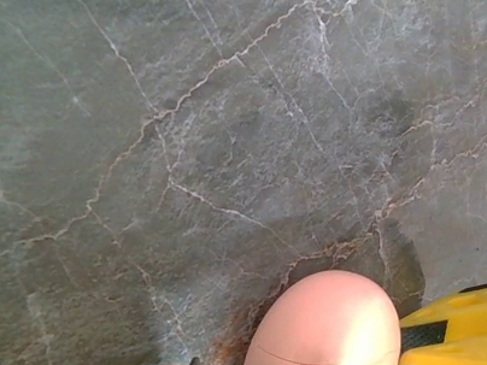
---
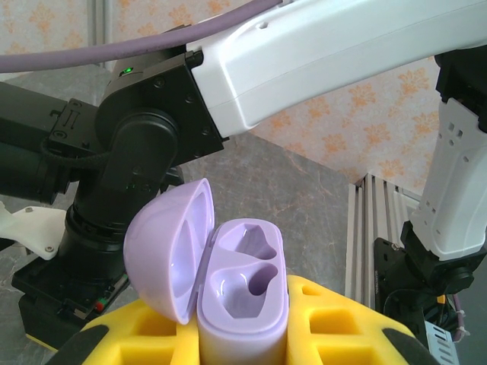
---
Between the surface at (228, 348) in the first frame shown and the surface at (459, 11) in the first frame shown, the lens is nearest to the surface at (228, 348) in the first frame shown.
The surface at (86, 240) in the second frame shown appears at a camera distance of 22.1 cm.
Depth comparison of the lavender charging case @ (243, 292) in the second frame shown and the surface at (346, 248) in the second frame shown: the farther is the surface at (346, 248) in the second frame shown.
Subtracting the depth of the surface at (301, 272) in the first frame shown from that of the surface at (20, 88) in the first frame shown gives -4.3 cm.
